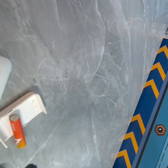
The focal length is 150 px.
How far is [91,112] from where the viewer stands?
0.314m

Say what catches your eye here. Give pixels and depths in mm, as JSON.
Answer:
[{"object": "cover", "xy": [31, 104], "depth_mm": 189}, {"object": "orange-red battery", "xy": [17, 130], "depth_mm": 176}]

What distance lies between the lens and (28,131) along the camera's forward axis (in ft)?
0.666

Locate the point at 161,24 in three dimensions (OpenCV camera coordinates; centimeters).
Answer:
(28.3, -20.2, 51.2)

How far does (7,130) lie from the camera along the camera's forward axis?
17.7cm

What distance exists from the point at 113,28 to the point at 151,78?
480 millimetres

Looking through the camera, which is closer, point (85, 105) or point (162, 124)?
point (85, 105)

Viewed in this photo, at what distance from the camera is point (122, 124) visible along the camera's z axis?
50.3cm

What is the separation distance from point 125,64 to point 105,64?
0.317ft

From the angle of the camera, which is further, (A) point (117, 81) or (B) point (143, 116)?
(B) point (143, 116)

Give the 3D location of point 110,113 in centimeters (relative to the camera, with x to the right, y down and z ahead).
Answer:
(7.3, 7.3, 39.1)

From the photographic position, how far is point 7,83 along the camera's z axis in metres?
0.164

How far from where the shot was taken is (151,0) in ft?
1.240

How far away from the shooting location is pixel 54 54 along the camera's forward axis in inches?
7.73

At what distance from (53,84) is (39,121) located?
0.050 m

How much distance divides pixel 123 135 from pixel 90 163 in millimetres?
219

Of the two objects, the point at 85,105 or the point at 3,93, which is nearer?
the point at 3,93

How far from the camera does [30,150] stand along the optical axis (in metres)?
0.217
